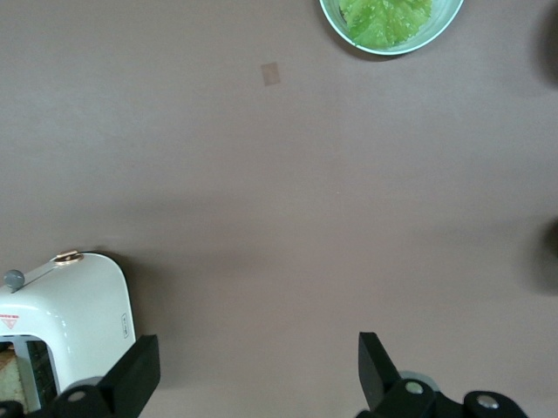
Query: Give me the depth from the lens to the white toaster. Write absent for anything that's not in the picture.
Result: About 441mm
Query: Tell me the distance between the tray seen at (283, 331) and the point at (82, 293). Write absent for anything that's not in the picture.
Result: absent
